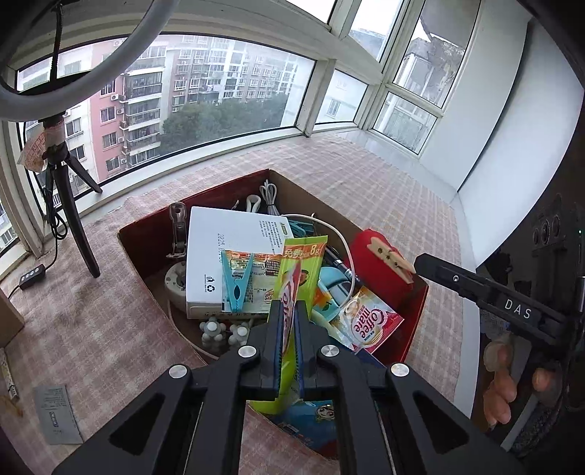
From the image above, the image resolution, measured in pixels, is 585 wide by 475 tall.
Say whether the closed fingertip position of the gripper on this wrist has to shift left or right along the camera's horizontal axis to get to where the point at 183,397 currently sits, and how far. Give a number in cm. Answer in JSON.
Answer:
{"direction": "left", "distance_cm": 3.3}

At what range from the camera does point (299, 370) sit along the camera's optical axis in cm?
7.2

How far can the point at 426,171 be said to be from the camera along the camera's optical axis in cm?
106.9

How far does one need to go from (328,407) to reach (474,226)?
2.991 feet

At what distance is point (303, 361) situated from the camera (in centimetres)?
7.5

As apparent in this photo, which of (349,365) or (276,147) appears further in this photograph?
(276,147)

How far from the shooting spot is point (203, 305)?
6.65 inches

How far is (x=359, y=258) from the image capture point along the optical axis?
10.61 inches

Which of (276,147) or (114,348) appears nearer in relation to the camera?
(114,348)

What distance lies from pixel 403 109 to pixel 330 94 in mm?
626

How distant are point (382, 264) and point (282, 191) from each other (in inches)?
7.56

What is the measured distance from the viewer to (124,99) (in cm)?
25.6

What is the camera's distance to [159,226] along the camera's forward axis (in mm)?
229

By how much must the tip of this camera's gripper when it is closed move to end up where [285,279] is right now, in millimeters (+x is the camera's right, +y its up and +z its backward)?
(-2, 8, -60)

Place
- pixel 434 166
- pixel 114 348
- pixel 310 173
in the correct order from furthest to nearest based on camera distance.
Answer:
pixel 434 166
pixel 310 173
pixel 114 348

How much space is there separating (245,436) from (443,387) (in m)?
0.304

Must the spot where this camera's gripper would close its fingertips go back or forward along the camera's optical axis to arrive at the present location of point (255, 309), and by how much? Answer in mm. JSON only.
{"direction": "forward", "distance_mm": 53}

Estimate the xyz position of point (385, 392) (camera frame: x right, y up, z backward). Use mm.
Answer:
(33, -49, -60)

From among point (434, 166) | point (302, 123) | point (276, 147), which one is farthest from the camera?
point (434, 166)

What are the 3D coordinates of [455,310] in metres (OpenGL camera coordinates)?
(0.354, -0.133, -0.368)

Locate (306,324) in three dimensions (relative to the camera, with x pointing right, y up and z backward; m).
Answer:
(0.008, -0.035, -0.098)

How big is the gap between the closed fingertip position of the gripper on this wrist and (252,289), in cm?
6.6

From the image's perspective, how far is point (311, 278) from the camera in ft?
0.571

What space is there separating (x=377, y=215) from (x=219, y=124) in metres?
0.463

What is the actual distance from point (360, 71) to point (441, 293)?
97.2 cm

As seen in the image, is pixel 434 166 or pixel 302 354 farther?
pixel 434 166

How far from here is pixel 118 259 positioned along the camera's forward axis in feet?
0.845
